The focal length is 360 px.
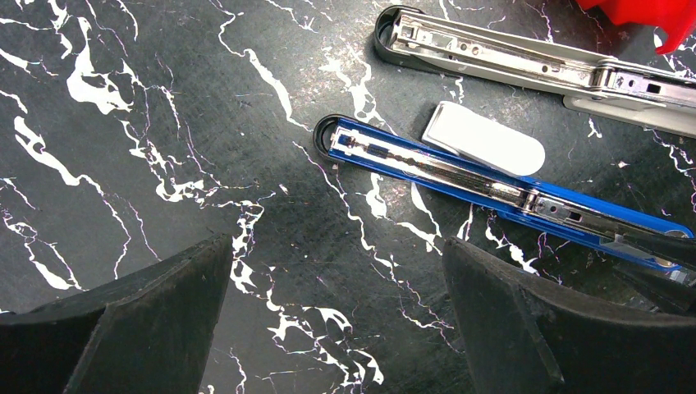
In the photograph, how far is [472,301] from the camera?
4.62 inches

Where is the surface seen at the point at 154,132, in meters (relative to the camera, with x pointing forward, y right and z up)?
(0.226, -0.120, 0.043)

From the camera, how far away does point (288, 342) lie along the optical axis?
0.851ft

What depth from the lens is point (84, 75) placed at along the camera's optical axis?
217 millimetres

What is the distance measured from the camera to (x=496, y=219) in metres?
0.25

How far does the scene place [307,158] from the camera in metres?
0.24

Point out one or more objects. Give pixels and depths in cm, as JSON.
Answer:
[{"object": "grey stapler", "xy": [525, 61], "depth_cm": 21.5}, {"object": "blue stapler", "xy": [460, 176], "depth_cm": 22.6}]

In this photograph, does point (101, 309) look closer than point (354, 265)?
Yes

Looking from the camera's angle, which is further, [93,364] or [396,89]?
[396,89]

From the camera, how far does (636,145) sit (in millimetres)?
249

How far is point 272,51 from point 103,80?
107 millimetres

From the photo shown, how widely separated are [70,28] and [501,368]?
0.923 feet

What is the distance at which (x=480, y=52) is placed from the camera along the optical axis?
20.9cm

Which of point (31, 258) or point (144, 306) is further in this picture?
point (31, 258)

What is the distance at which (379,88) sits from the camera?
230mm

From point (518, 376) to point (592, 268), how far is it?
230 mm

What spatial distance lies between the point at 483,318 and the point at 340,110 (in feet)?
0.53

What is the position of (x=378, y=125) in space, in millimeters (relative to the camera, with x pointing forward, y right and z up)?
(235, 25, 49)
